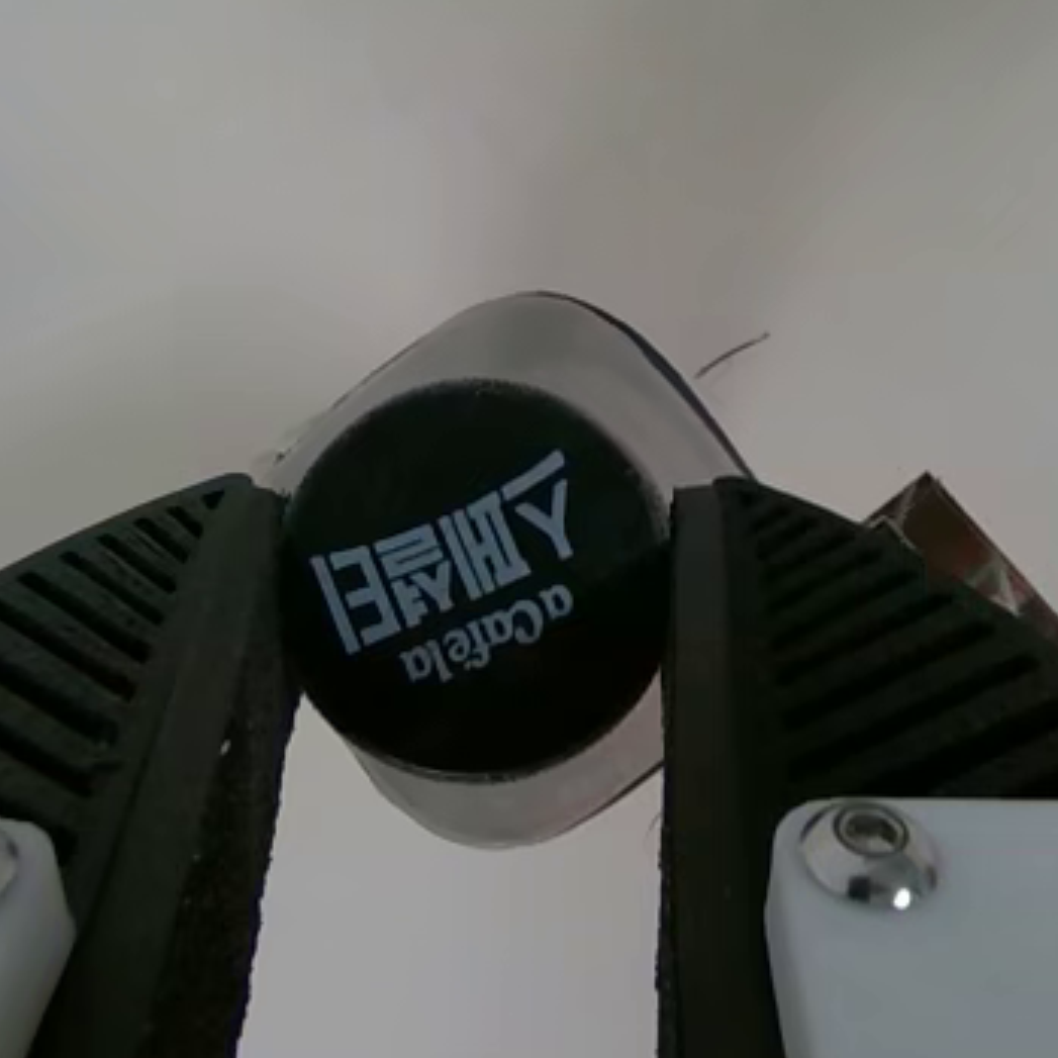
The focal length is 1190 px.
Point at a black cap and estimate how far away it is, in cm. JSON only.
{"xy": [474, 541], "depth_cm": 11.6}
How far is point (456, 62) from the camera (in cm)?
33.9
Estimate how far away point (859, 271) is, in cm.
31.5
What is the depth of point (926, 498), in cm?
30.3
